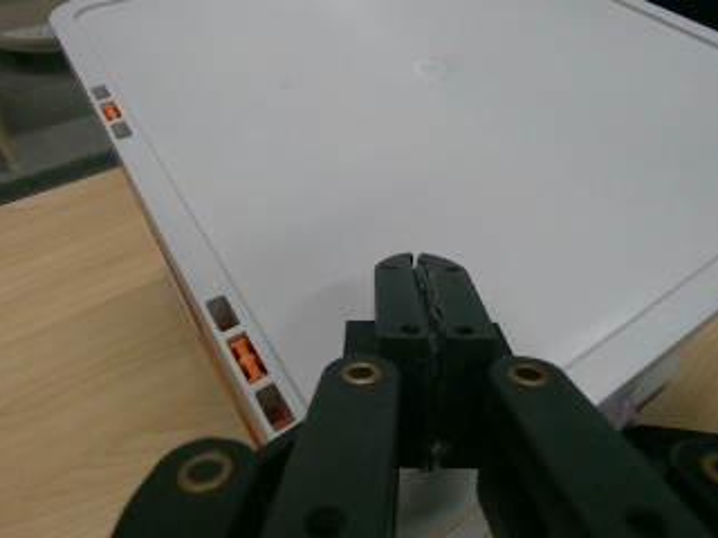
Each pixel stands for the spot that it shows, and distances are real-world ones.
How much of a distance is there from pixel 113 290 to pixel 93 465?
0.382ft

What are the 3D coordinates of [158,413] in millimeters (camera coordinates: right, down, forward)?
(-112, 81, 273)

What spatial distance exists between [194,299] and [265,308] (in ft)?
0.058

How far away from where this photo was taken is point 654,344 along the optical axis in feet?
0.357

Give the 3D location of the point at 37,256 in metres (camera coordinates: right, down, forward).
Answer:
(-0.226, -0.009, 0.344)

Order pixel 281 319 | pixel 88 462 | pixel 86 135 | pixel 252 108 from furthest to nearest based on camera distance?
pixel 86 135 > pixel 88 462 > pixel 252 108 > pixel 281 319

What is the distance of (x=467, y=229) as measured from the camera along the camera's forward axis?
0.439 feet

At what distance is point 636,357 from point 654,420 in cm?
20.8

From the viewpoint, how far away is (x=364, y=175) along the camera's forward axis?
0.147 metres

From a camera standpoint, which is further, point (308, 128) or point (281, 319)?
point (308, 128)

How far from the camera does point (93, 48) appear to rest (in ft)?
0.627

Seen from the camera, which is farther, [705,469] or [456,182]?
[456,182]

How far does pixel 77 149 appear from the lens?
1382 millimetres

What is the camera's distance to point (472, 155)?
15.5 centimetres

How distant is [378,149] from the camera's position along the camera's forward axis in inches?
6.14

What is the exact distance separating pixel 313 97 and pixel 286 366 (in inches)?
4.21

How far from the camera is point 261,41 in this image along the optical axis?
200mm

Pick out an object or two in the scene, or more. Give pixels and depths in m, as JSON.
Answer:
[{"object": "white lid", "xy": [474, 144], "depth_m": 0.159}]
